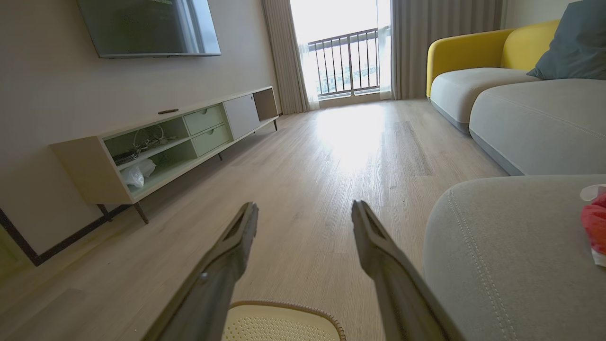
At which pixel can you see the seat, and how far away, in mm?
(502, 246), 298 mm

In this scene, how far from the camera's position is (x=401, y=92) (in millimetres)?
3269

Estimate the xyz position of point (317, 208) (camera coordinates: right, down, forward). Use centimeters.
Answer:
(7.3, 17.7, 111.6)

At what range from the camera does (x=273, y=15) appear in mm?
3237

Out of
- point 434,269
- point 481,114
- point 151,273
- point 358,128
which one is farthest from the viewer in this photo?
point 358,128

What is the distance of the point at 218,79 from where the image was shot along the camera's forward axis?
7.663 feet

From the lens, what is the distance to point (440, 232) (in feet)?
1.436

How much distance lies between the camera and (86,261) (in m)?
1.066

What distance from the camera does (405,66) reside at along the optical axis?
3.153m

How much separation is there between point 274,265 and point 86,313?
0.668m

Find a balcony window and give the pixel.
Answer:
[348,62]

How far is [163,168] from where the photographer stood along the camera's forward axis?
59.74 inches

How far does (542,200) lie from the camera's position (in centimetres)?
34.4

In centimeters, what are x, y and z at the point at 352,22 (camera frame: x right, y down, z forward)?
(68.4, -204.4, 321.9)

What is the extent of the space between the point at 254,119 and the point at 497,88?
181.8cm

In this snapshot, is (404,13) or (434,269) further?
(404,13)

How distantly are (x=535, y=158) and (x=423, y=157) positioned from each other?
61.9cm

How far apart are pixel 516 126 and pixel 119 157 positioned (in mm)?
1868

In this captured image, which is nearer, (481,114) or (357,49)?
(481,114)
